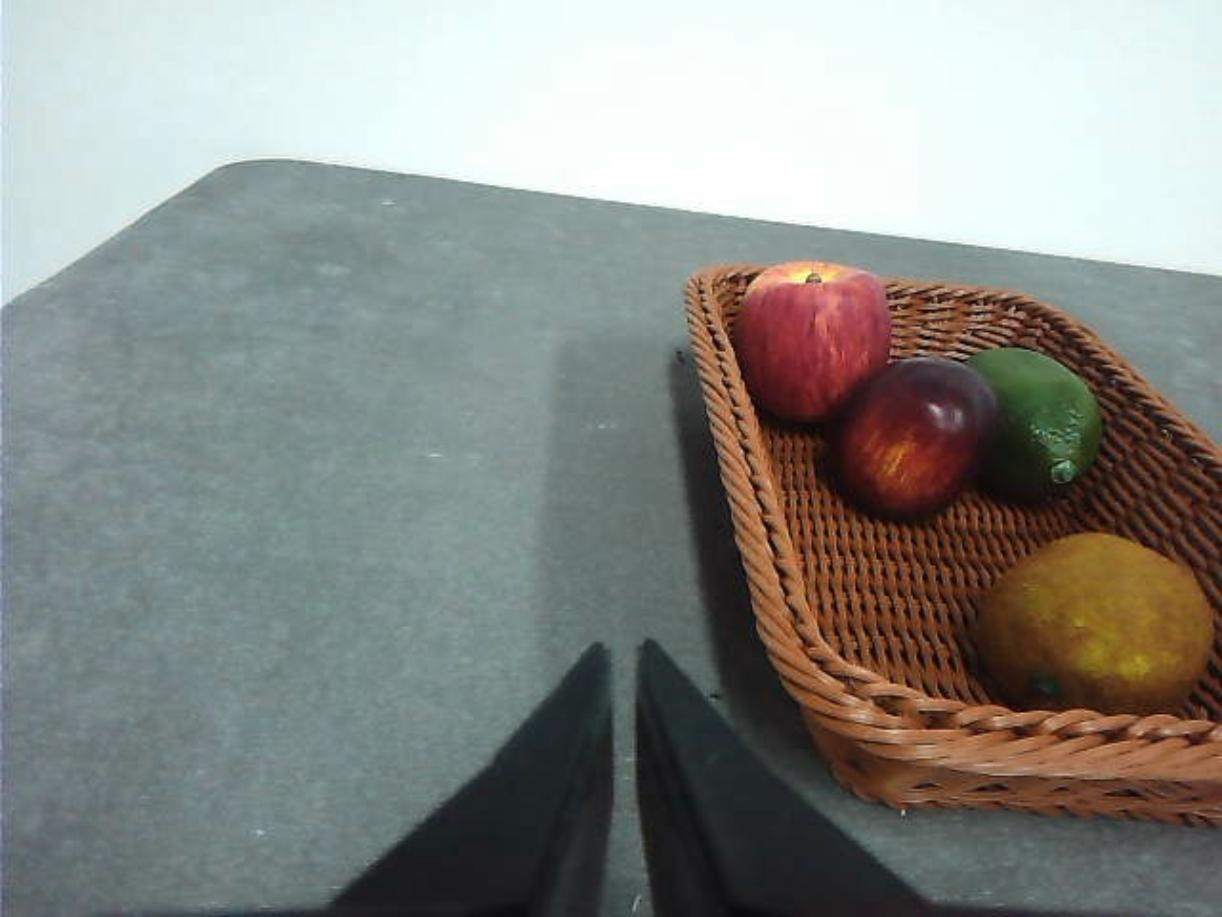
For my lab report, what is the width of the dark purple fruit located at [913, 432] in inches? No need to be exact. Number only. 3
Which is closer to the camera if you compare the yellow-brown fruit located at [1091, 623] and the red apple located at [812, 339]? yellow-brown fruit
